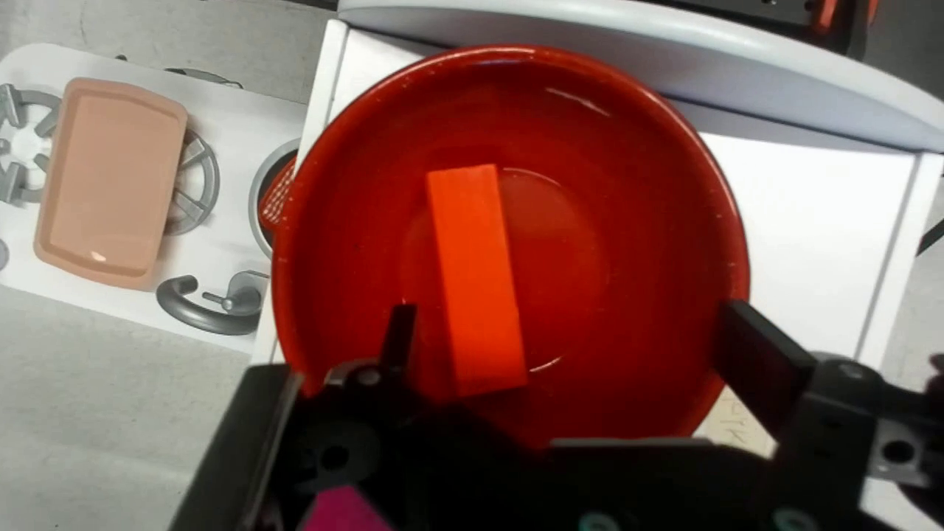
Along whichever side is longest, how long is the orange block in meters? Number only.
0.09
In this image, is the orange block narrower than 0.04 m? Answer yes or no.
Yes.
Depth estimate for the orange block, please. In meters, please. Number only.
0.22
What is the direct line distance between the red bowl @ (634, 220) and the orange block @ (478, 281) in meters? Number only.
0.06
